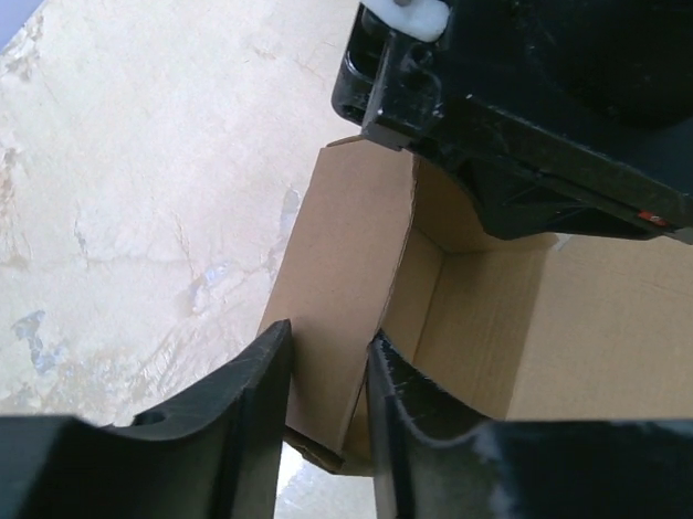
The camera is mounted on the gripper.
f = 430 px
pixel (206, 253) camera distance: 33.6 cm
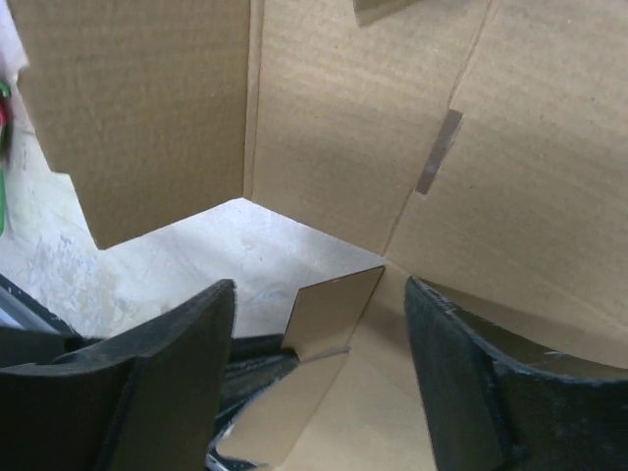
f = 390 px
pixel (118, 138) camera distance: 10.9 cm
